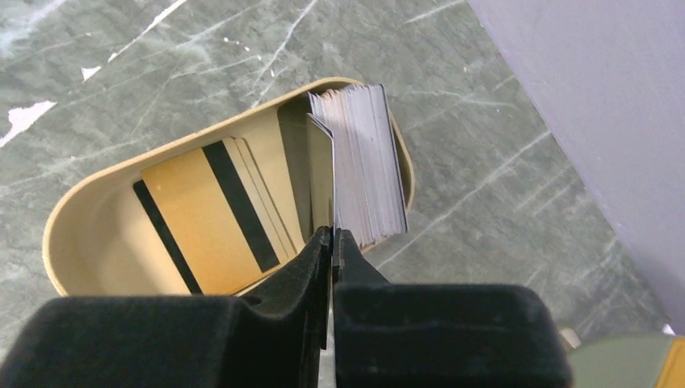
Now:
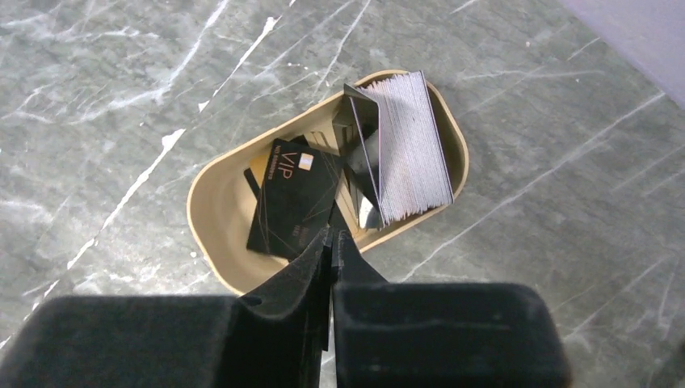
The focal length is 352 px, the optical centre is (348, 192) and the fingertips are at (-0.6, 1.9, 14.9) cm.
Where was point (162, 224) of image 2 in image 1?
[5, 245]
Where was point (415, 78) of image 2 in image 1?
[375, 93]
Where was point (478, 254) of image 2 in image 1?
[413, 270]
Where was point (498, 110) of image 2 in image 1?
[438, 129]
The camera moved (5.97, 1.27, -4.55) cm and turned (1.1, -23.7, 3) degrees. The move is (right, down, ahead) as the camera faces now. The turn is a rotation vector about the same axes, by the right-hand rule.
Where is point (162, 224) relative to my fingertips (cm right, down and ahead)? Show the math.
In image 1: (5, 245)
Lens distortion: small
Corrected for the turn = (5, 245) rotated by (-1.1, 23.7, -3) degrees = (218, 249)
Parallax in x = 218 − 162 = 56 px
Pixels from centre = 218 − 348 = -130 px
Depth = (focal length × move right − pixels from centre × move ahead) ÷ parallax = (352 × 5.97 − (-130) × (-4.55)) ÷ 56 = (2101.44 − 591.5) ÷ 56 = 1509.94 ÷ 56 = 27.0 cm
Right of the camera = (x − centre x) × depth ÷ focal length = (162 − 348) × 27.0 ÷ 352 = -14.3 cm
Down from the camera = (y − centre y) × depth ÷ focal length = (224 − 192) × 27.0 ÷ 352 = 2.5 cm
From the fingertips = (right, down, depth) − fingertips = (-14.3, 2.5, 27.0) − (-0.6, 1.9, 14.9) = (-13.7, 0.6, 12.1) cm
Would closing now pinch that exact spot? no
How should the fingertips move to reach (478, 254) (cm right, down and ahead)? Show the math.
In image 1: (413, 270)
Lens distortion: small
Corrected for the turn = (413, 270) rotated by (-1.1, 23.7, -3) degrees = (593, 284)
Parallax in x = 593 − 478 = 115 px
Pixels from centre = 593 − 348 = 245 px
Depth = (focal length × move right − pixels from centre × move ahead) ÷ parallax = (352 × 5.97 − 245 × (-4.55)) ÷ 115 = (2101.44 − (-1114.75)) ÷ 115 = 3216.19 ÷ 115 = 28.0 cm
Right of the camera = (x − centre x) × depth ÷ focal length = (478 − 348) × 28.0 ÷ 352 = 10.3 cm
Down from the camera = (y − centre y) × depth ÷ focal length = (254 − 192) × 28.0 ÷ 352 = 4.9 cm
From the fingertips = (right, down, depth) − fingertips = (10.3, 4.9, 28.0) − (-0.6, 1.9, 14.9) = (10.9, 3.0, 13.1) cm
Would closing now pinch that exact spot? no
